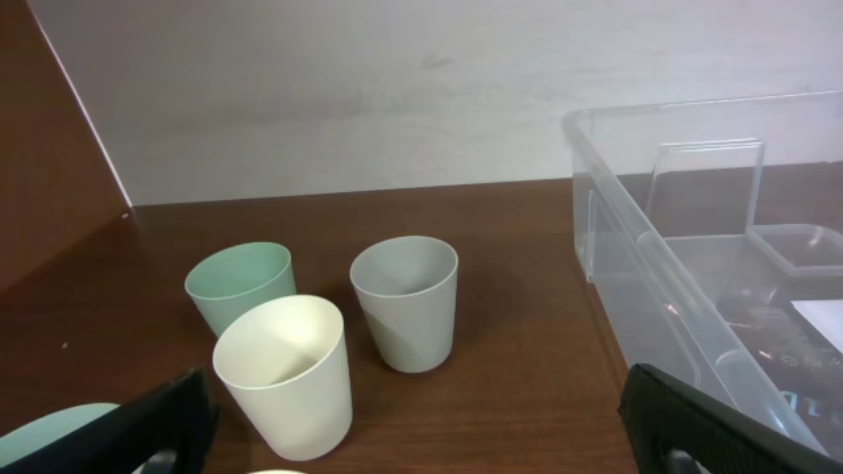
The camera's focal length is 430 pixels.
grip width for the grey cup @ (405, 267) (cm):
7
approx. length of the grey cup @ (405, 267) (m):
0.10
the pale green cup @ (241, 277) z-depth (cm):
36
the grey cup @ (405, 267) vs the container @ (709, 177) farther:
container
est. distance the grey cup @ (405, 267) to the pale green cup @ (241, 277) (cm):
14
